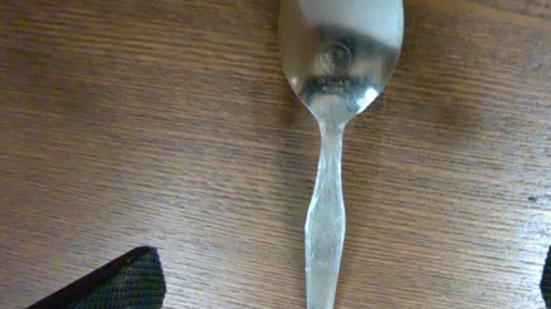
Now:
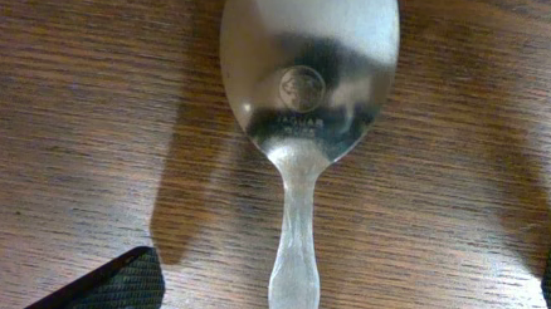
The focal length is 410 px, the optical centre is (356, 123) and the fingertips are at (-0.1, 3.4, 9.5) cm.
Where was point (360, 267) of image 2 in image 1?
[377, 214]
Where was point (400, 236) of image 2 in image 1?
[408, 187]
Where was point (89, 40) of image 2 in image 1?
[178, 31]
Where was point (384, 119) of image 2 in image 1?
[394, 89]
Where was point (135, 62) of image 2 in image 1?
[209, 47]
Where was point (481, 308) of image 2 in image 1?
[475, 251]
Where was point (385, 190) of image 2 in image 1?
[396, 147]
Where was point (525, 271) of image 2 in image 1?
[510, 218]
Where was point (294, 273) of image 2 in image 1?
[327, 208]
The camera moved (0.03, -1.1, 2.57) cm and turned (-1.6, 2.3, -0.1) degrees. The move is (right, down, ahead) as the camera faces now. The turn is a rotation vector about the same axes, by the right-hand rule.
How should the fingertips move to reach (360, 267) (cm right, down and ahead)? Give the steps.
Match in image 1: (377, 214)
Lens distortion: small
Corrected for the turn = (377, 214) rotated by (1.6, -2.3, 0.1) degrees = (360, 202)
Shift in y = 202 − 267 = -65 px
Pixels from centre = 202 − 123 = 79 px
Depth = (focal length × move down − pixels from centre × move ahead) ÷ shift = (410 × (-1.1) − 79 × 2.57) ÷ (-65) = (-451 − 203.03) ÷ (-65) = -654.03 ÷ (-65) = 10.1 cm
Right of the camera = (x − centre x) × depth ÷ focal length = (360 − 356) × 10.1 ÷ 410 = 0.1 cm
Down from the camera = (y − centre y) × depth ÷ focal length = (267 − 123) × 10.1 ÷ 410 = 3.5 cm
Offset = (right, down, depth) − fingertips = (0.1, 3.5, 10.1) − (-0.1, 3.4, 9.5) = (0.2, 0.1, 0.6) cm
Between the fingers? yes
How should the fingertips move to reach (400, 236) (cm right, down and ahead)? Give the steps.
Match in image 1: (408, 187)
Lens distortion: small
Corrected for the turn = (408, 187) rotated by (1.6, -2.3, 0.1) degrees = (391, 175)
Shift in y = 175 − 236 = -61 px
Pixels from centre = 175 − 123 = 52 px
Depth = (focal length × move down − pixels from centre × move ahead) ÷ shift = (410 × (-1.1) − 52 × 2.57) ÷ (-61) = (-451 − 133.64) ÷ (-61) = -584.64 ÷ (-61) = 9.6 cm
Right of the camera = (x − centre x) × depth ÷ focal length = (400 − 356) × 9.6 ÷ 410 = 1.0 cm
Down from the camera = (y − centre y) × depth ÷ focal length = (236 − 123) × 9.6 ÷ 410 = 2.6 cm
Offset = (right, down, depth) − fingertips = (1.0, 2.6, 9.6) − (-0.1, 3.4, 9.5) = (1.1, -0.8, 0.1) cm
Between the fingers? yes
